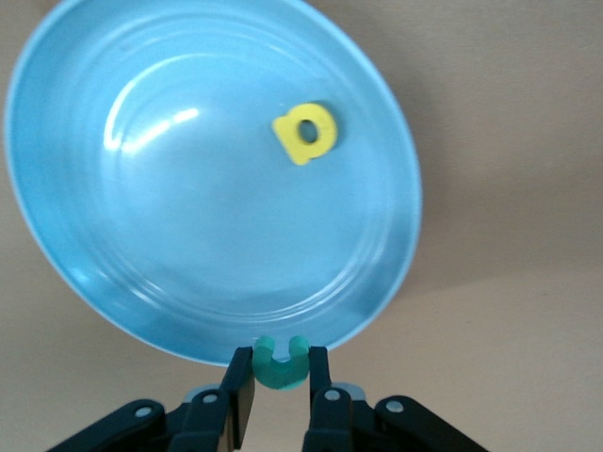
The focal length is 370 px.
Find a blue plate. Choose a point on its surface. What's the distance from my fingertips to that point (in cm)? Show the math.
Where the fingertips would meet: pixel (281, 368), depth: about 16.4 cm
Blue plate: pixel (114, 236), depth: about 20.3 cm
Forward = object depth - fingertip depth = 20.3 - 16.4 = 3.9 cm
Right of the fingertips: about -9.6 cm
Down from the fingertips: about -5.8 cm
Distance = sqrt(forward^2 + right^2 + down^2) = sqrt(3.9^2 + (-9.6)^2 + (-5.8)^2) = 11.9 cm
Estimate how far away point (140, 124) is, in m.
0.18
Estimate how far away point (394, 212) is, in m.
0.17
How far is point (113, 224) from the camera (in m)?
0.20
